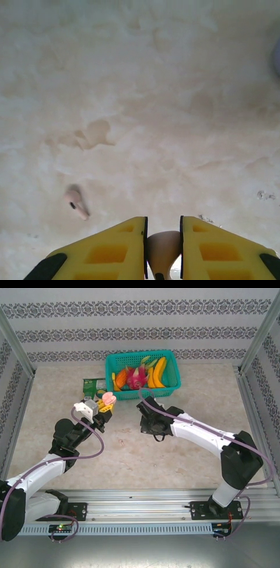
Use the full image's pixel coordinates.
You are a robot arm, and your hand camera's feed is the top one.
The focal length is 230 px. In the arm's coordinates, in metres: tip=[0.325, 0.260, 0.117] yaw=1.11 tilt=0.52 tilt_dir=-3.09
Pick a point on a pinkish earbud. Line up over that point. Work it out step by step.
Pinkish earbud: at (163, 247)
Where the gripper would land: (164, 229)
Gap right in the image ≈ 0.001 m
Gap up in the image ≈ -0.006 m
Image right, in the arm's axes = (cos(yaw), sin(yaw)) = (cos(1.11), sin(1.11)) = (0.445, 0.896)
Image up, in the arm's axes = (-sin(yaw), cos(yaw)) = (-0.896, 0.445)
Move = gap right × image right + gap up × image up = 0.001 × (0.445, 0.896) + (-0.006) × (-0.896, 0.445) = (0.006, -0.002) m
New position = tip + move = (0.325, 0.260) + (0.006, -0.002) = (0.331, 0.258) m
Length of the move = √(0.006² + (-0.002)²) = 0.006 m
Lined up before the move (within 0.02 m)? 0.006 < 0.02, so yes
